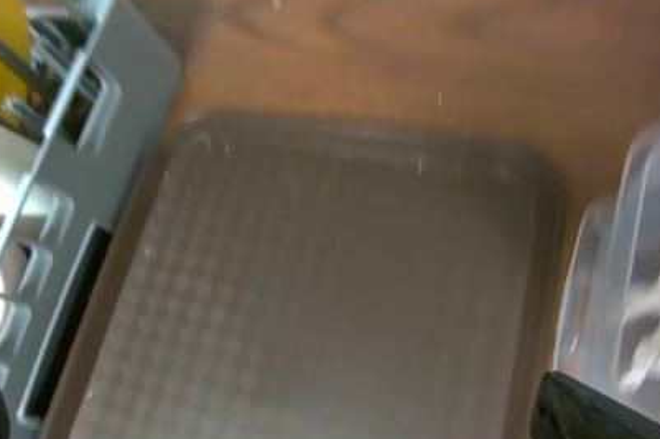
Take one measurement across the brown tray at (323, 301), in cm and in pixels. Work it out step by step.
Real size: about 31.0 cm
Edge pixels: (86, 316), (551, 347)
Size in the image = sqrt((551 - 86)^2 + (347 - 316)^2) = 466 px
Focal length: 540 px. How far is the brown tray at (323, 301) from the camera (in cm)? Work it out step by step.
Distance = focal length * real size / size in the image = 540 * 31.0 / 466 = 35.9 cm
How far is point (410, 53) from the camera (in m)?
0.40
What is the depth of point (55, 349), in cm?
37.9
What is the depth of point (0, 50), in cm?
41.9
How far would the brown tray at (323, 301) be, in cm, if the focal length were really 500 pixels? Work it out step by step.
Distance = focal length * real size / size in the image = 500 * 31.0 / 466 = 33.3 cm
